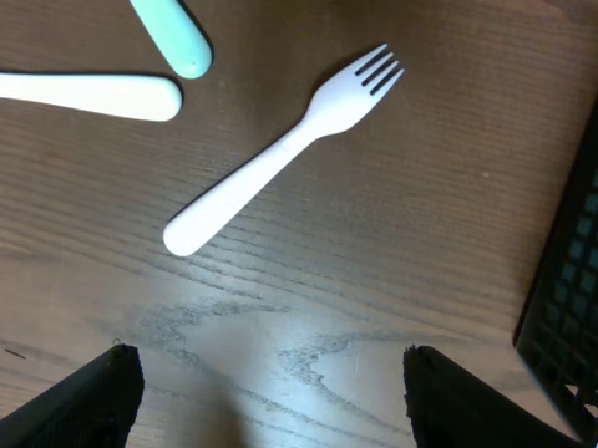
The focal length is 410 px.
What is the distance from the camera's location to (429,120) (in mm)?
221

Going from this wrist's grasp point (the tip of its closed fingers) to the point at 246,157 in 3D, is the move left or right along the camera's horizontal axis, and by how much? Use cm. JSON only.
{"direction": "left", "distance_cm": 2.1}

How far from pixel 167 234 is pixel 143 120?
6.5 centimetres

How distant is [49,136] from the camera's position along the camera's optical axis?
0.700 feet

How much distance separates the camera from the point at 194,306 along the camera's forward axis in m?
0.241

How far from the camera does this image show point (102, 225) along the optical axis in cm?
22.7

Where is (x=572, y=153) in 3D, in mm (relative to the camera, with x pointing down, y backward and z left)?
(-38, -229, -147)

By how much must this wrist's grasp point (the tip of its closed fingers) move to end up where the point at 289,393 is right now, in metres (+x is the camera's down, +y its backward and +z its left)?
(0.075, -0.163, -0.002)

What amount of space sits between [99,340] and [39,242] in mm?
71

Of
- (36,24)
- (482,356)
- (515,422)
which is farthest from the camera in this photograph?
(482,356)

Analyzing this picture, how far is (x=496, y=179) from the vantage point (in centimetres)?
23.0

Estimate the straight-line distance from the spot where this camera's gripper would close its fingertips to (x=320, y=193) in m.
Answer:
0.144

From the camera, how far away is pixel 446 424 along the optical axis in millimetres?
78

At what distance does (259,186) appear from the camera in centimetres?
22.3

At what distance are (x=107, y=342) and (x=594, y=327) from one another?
260 millimetres

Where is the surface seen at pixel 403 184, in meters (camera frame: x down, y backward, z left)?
(-0.022, -0.229, -0.057)

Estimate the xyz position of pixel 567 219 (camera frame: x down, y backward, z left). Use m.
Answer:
(-0.002, -0.228, -0.144)

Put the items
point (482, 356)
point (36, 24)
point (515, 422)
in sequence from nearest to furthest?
point (515, 422) → point (36, 24) → point (482, 356)

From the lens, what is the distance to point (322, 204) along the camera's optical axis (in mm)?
229

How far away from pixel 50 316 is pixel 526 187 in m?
0.290

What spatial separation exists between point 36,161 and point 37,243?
0.160 feet

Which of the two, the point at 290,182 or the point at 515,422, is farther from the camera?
the point at 290,182

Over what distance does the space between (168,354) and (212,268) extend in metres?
0.065

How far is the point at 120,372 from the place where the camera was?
0.089m

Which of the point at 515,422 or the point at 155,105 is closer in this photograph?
the point at 515,422

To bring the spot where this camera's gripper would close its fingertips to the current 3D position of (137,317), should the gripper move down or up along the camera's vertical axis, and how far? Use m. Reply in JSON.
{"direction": "down", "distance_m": 0.024}

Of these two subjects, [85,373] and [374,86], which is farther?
[374,86]
